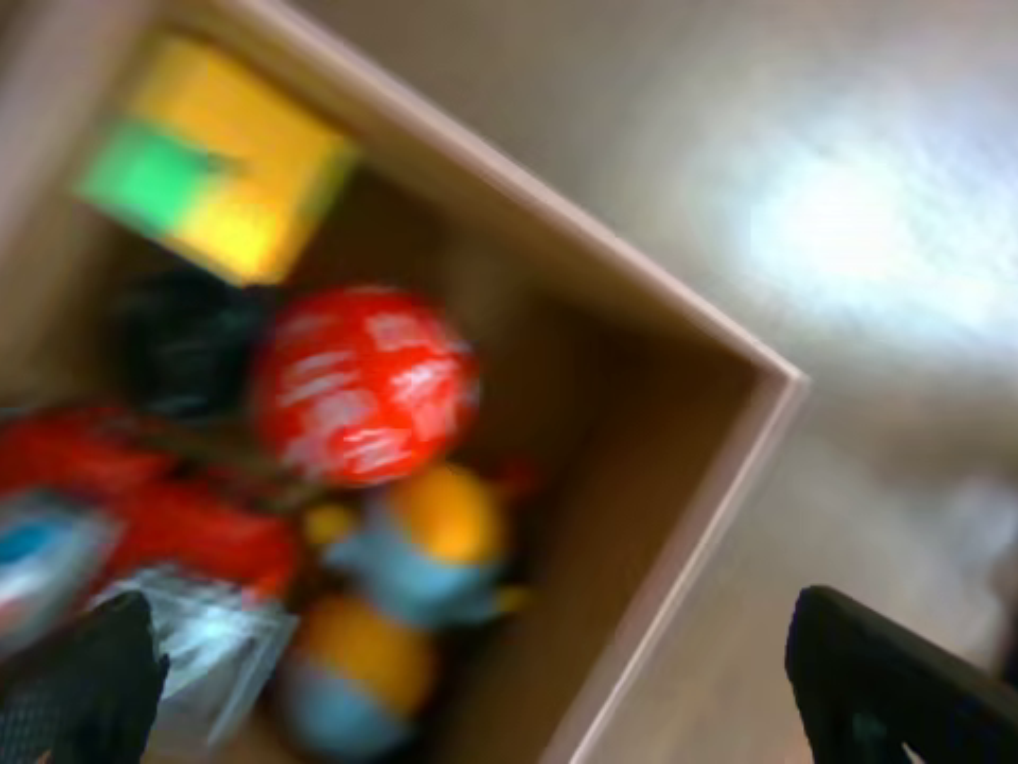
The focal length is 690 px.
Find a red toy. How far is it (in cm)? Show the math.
Pixel: (363, 391)
Opposite edges: (364, 287), (364, 484)
Apparent size = 484 − 287 = 197 px
Real size ≈ 5.7 cm
Depth = focal length × real size / apparent size = 690 × 5.7 / 197 = 20.0 cm
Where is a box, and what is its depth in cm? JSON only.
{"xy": [641, 395], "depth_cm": 24.9}
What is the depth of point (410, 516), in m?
0.222
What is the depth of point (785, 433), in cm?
30.2
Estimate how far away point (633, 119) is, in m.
0.266
